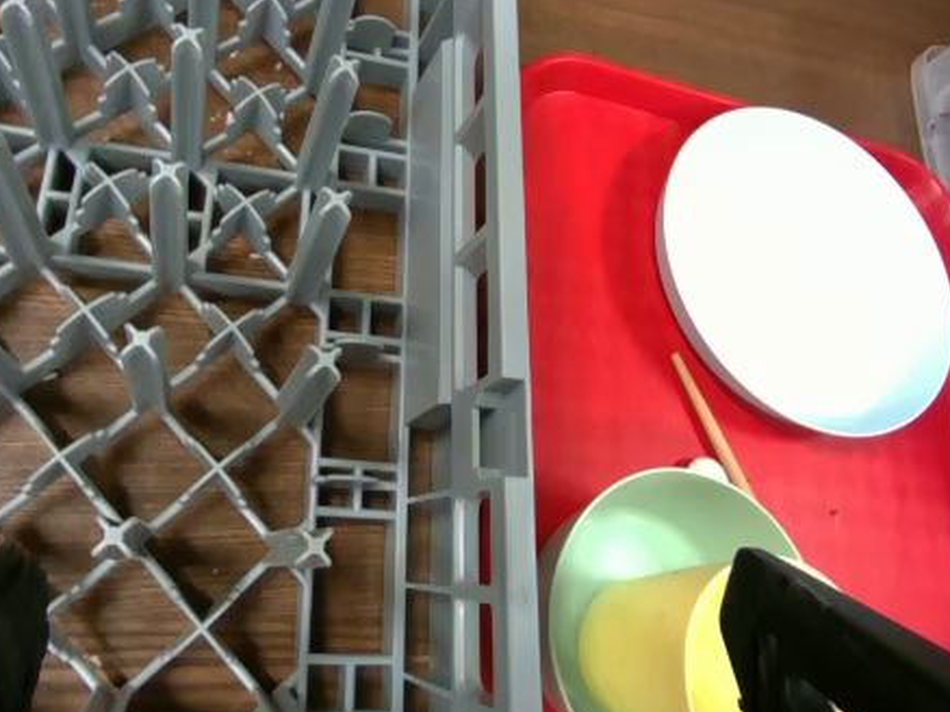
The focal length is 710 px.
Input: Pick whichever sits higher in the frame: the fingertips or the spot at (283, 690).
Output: The fingertips
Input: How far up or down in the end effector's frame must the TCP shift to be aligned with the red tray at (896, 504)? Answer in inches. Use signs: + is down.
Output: 6.4
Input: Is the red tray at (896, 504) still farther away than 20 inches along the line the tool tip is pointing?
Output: Nope
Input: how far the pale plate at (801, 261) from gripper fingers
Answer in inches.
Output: 14.9
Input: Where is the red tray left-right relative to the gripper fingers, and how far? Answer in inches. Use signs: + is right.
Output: 10.4
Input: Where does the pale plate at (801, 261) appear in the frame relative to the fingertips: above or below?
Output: Above
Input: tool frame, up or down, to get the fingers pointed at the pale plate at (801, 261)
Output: down
